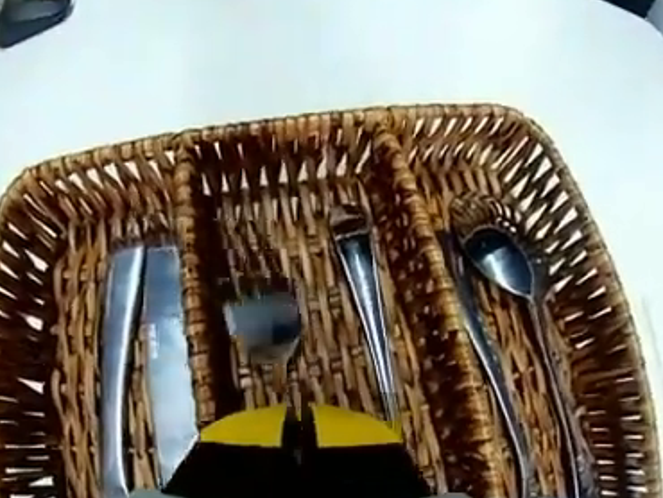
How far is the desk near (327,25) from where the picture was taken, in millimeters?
260 mm
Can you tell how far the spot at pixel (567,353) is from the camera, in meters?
0.157 m
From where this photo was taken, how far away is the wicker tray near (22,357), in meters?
0.110 m
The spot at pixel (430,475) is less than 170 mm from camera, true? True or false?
true
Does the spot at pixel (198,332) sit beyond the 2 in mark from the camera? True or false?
true
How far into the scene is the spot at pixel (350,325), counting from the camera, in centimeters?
15.8 cm
